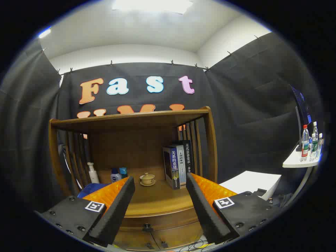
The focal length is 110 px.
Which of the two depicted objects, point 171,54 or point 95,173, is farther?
point 171,54

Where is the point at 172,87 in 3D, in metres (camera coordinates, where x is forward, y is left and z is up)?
(1.392, -0.063, 0.568)

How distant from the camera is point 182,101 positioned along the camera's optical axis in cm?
138.1

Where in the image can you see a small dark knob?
(147,227)

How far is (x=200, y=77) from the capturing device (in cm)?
163.7

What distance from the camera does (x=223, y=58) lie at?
126.6 cm

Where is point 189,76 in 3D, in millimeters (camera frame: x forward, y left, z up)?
(1541, -328, 852)

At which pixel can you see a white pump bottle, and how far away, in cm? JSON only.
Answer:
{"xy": [92, 173], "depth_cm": 46.0}

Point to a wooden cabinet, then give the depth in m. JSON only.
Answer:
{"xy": [208, 140], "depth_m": 0.397}

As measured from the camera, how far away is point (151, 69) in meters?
1.36

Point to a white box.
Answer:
(251, 182)

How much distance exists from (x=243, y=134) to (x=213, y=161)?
3.189ft

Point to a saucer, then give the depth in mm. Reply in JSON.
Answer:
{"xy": [147, 184], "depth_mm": 544}

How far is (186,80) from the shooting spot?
4.932 ft

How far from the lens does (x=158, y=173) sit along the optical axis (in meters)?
0.66

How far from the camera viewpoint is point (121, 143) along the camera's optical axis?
63.3cm

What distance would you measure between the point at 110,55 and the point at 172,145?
186.8 centimetres

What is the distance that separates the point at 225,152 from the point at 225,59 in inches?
58.39

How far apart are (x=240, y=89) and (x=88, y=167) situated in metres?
1.65

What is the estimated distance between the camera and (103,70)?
1.12 meters

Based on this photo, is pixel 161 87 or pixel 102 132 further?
pixel 161 87

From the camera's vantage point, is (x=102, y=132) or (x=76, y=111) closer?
(x=102, y=132)
